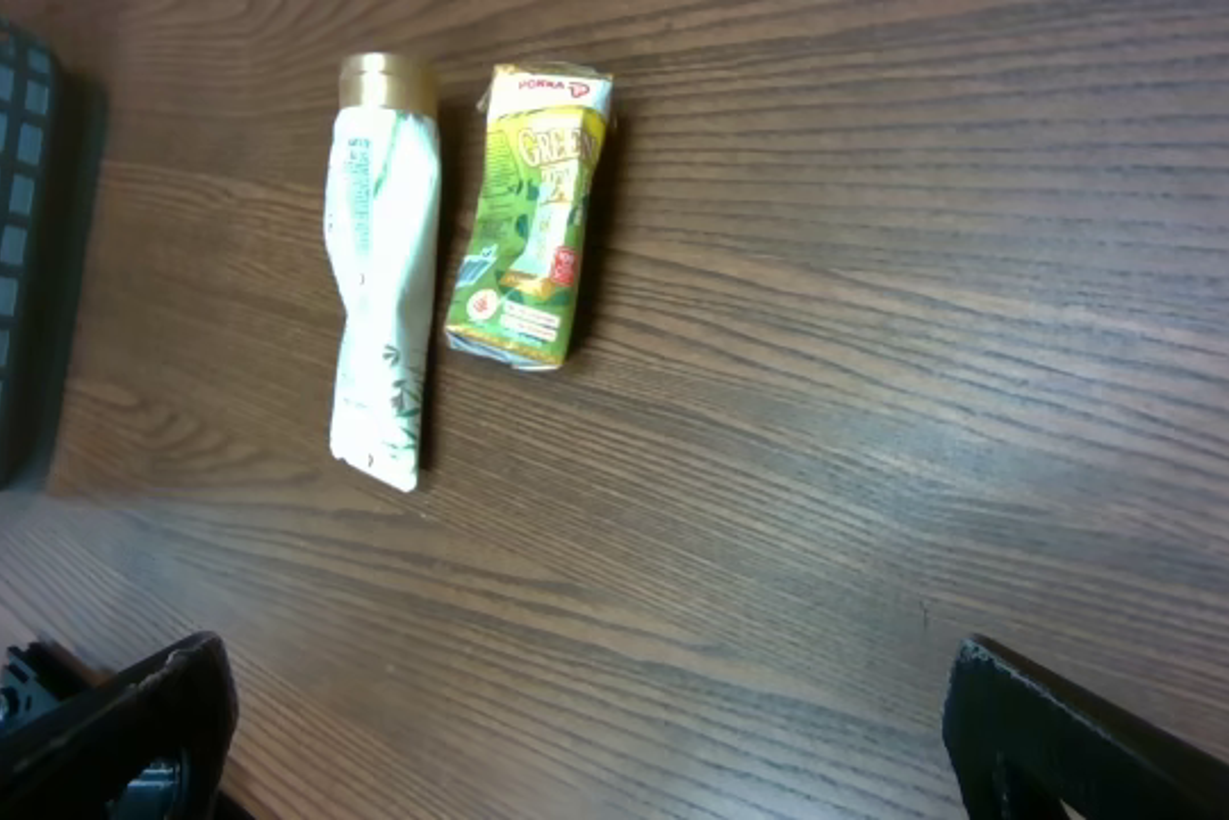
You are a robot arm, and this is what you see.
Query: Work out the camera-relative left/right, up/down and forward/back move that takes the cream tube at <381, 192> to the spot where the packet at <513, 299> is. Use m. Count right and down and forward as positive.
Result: +0.067, +0.057, -0.034
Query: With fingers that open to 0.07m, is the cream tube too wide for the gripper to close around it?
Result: No
